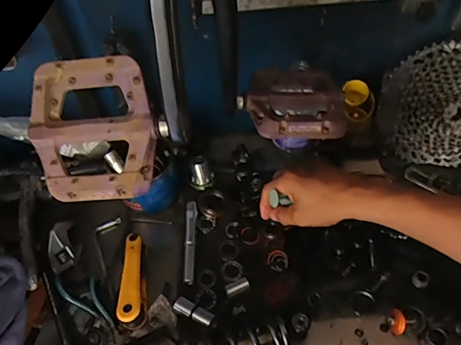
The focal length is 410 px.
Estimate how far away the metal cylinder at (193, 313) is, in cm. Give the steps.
Edge pixels: (175, 302), (211, 323)
Real size across the view ≈ 5.6 cm
Size in pixels = √((211 - 175)² + (323 - 302)²) = 42 px
Distance from the camera = focal length × real size / size in pixels = 410 × 5.6 / 42 = 54.7 cm
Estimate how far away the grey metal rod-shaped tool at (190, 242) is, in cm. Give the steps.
Edge pixels: (192, 200), (188, 284)
Real size across the view ≈ 12.6 cm
Size in pixels = √((192 - 188)² + (284 - 200)²) = 84 px
Distance from the camera = focal length × real size / size in pixels = 410 × 12.6 / 84 = 61.5 cm
